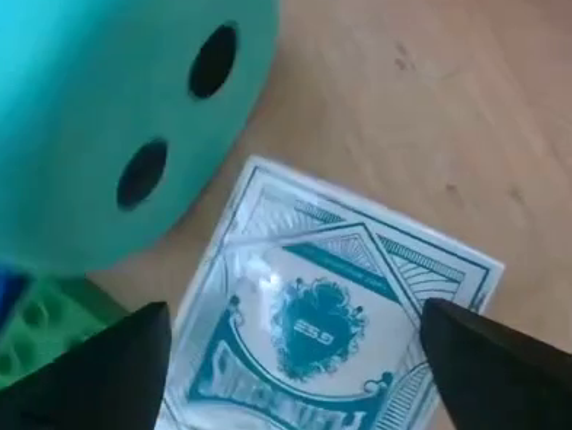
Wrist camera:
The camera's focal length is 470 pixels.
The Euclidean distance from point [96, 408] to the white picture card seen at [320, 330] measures 0.07 m.
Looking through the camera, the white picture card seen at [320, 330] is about 0.12 m away.
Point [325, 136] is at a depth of 0.12 m.
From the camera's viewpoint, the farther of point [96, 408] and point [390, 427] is point [390, 427].
